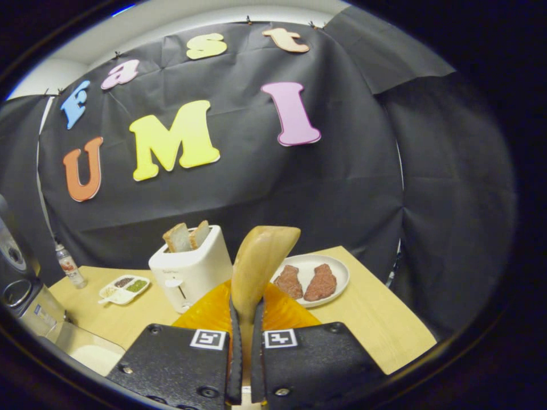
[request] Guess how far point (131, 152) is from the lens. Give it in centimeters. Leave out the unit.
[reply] 53.7
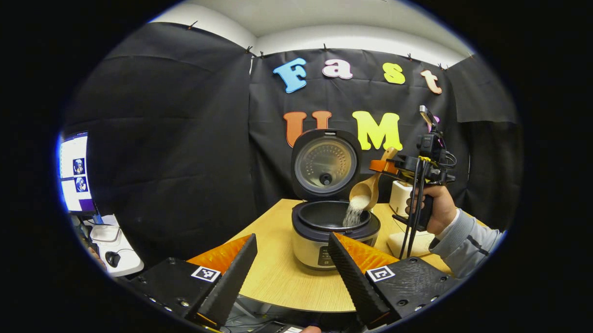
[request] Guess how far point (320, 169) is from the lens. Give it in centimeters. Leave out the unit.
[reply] 47.6
